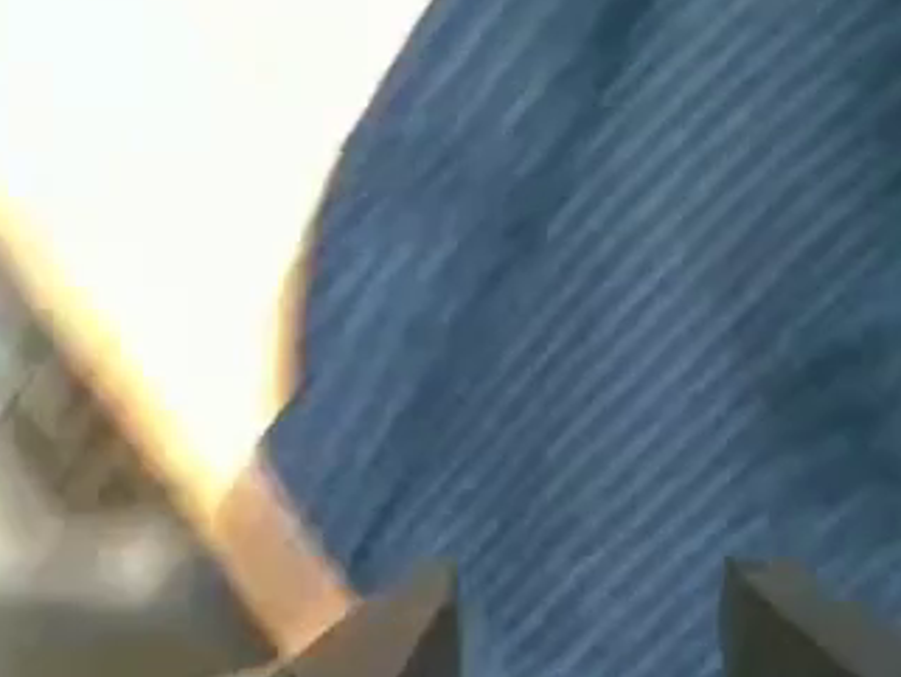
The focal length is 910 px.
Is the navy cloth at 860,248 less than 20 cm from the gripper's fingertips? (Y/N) Y
